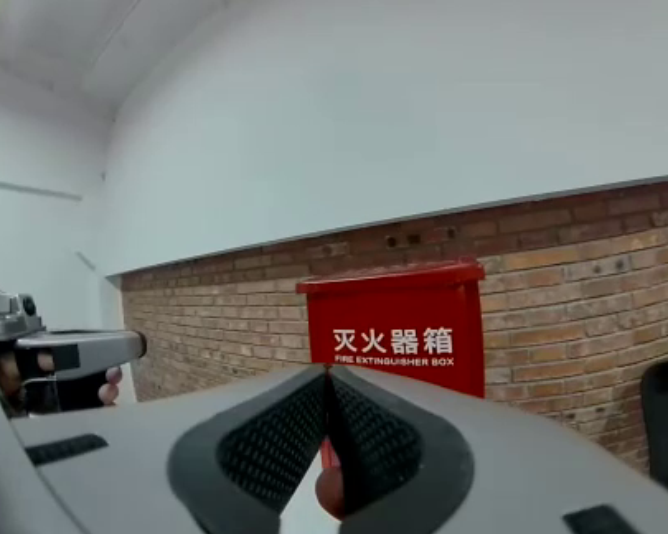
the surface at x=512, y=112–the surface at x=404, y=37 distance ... 0.471 metres.
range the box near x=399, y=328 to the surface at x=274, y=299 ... 0.743 metres.
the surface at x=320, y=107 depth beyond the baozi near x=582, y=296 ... No baozi visible.
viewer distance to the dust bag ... No dust bag in this image.
